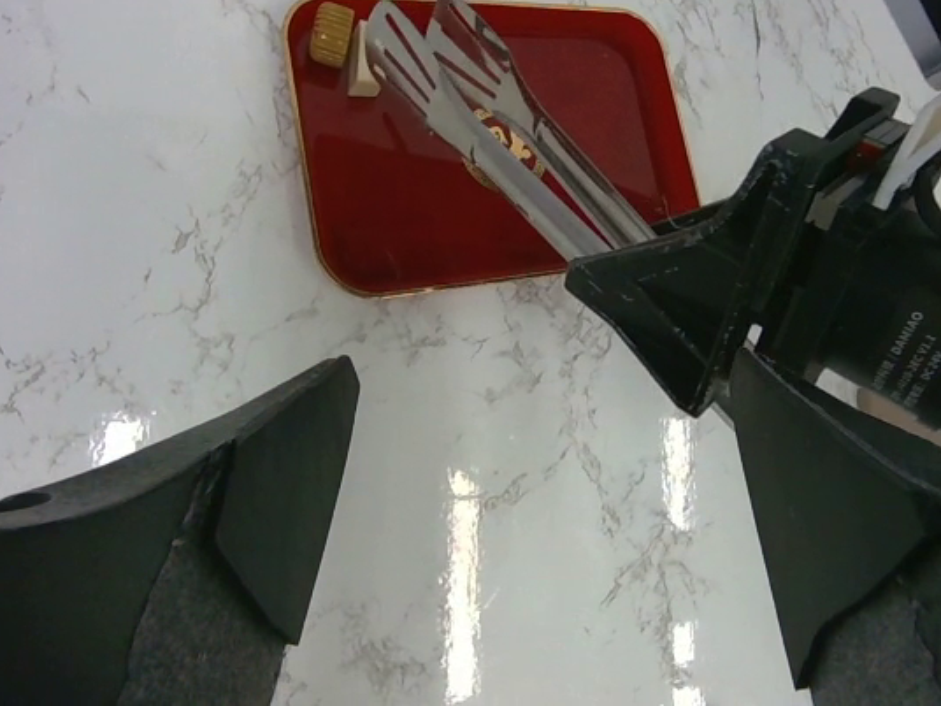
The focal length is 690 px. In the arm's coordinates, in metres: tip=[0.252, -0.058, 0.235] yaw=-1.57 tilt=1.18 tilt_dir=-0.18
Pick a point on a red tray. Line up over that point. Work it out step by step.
Red tray: at (402, 218)
Going straight down, the gripper lands at: (367, 429)
Error right in the image: about 0.011 m
Error up in the image: about 0.113 m
Image right, in the arm's axes = (cos(yaw), sin(yaw)) = (cos(-1.57), sin(-1.57)) = (0.001, -1.000)
Image up, in the arm's axes = (-sin(yaw), cos(yaw)) = (1.000, 0.001)
Move = error right * image right + error up * image up = 0.011 * (0.001, -1.000) + 0.113 * (1.000, 0.001) = (0.113, -0.011) m
New position = tip + move = (0.252, -0.058) + (0.113, -0.011) = (0.365, -0.069) m
Length of the move = sqrt(0.113^2 + (-0.011)^2) = 0.114 m
Lined up before the move (within 0.02 m)? 0.114 >= 0.02, so no
